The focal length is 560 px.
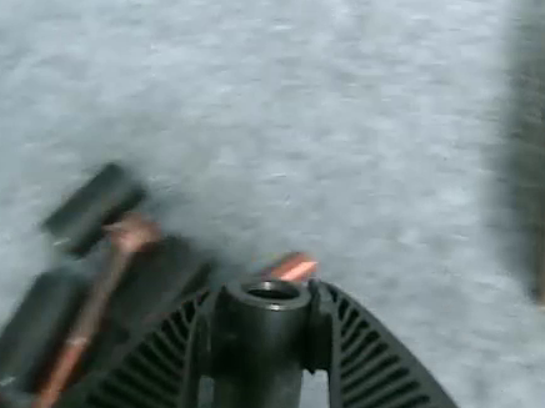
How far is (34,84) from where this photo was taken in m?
0.238

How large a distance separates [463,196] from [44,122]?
0.538 feet

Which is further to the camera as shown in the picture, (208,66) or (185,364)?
(208,66)

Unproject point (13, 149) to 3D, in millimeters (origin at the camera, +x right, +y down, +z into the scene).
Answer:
(-99, -21, 221)

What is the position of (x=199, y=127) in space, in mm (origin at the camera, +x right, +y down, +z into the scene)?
(-29, -30, 223)

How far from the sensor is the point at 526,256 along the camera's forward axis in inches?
7.41

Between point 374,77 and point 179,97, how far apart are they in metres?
0.081

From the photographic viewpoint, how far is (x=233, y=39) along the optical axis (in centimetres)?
24.8

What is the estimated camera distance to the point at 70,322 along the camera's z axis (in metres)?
0.177

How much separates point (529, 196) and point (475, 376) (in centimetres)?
7.1

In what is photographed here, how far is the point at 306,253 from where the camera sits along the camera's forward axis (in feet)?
0.626

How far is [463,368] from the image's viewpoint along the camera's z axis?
170 mm

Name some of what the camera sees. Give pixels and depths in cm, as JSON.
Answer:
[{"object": "black sleeve", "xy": [260, 374], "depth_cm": 11.4}]

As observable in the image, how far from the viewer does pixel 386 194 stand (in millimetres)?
204

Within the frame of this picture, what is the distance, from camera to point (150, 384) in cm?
9.3

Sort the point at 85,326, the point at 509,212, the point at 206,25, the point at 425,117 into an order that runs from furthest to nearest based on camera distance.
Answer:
the point at 206,25, the point at 425,117, the point at 509,212, the point at 85,326

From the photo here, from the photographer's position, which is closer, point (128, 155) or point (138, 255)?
point (138, 255)

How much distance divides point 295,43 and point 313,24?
0.014 m
